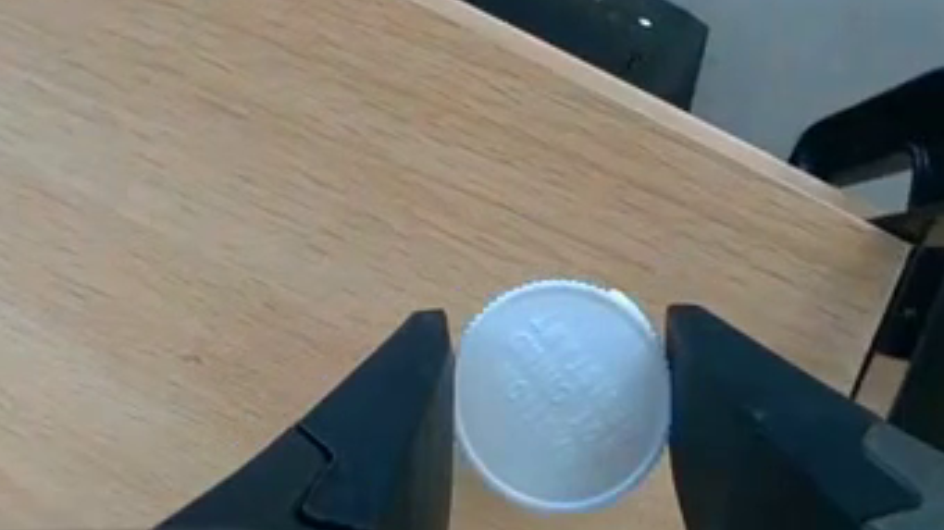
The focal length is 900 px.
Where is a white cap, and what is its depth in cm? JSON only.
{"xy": [562, 375], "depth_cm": 10.4}
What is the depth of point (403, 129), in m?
0.168
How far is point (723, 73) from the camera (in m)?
1.199
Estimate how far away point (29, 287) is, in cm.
16.6
